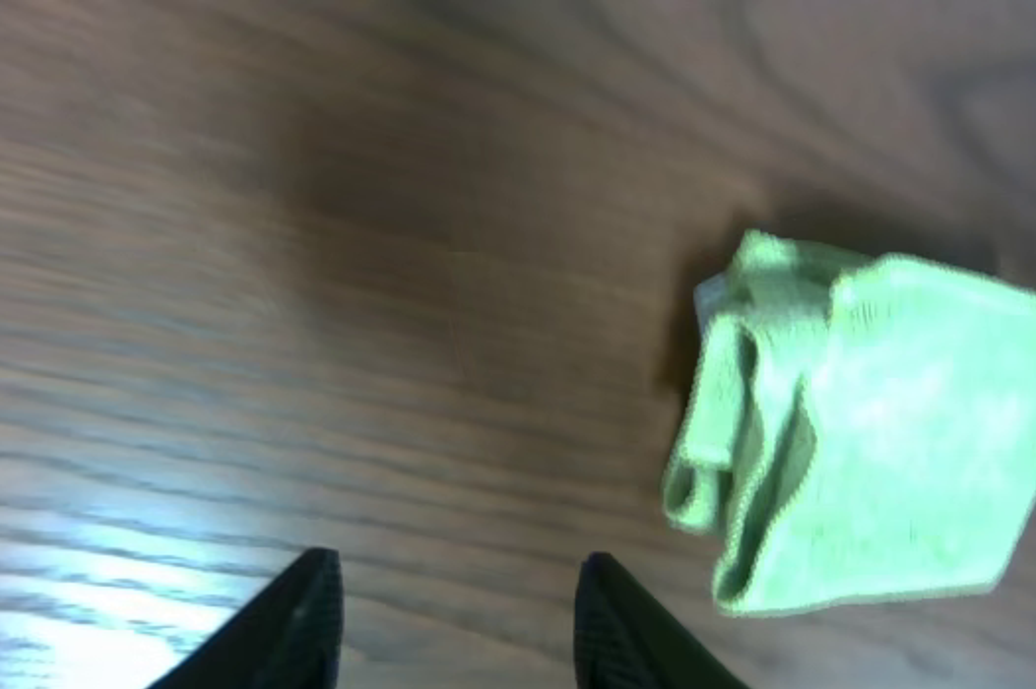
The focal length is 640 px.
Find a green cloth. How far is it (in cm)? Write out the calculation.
Pixel: (885, 380)
Edges: (820, 606), (917, 259)
Size in pixels = √((917 − 820)² + (606 − 259)²) = 360 px
Physical size ≈ 12.1 cm
Depth = focal length × physical size / size in pixels = 640 × 12.1 / 360 = 21.5 cm
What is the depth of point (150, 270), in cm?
18.6
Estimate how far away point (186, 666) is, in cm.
6.0
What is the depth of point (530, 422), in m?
0.22
